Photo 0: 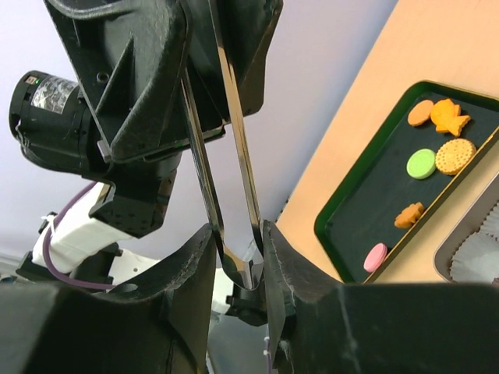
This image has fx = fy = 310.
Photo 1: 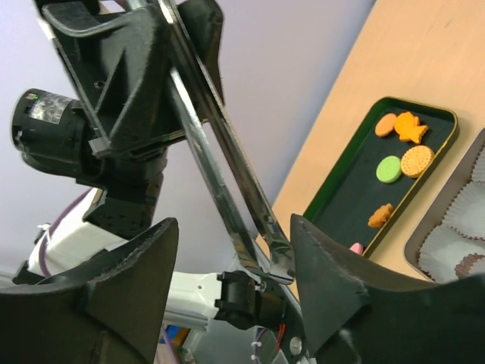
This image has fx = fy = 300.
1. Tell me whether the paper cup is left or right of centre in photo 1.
right
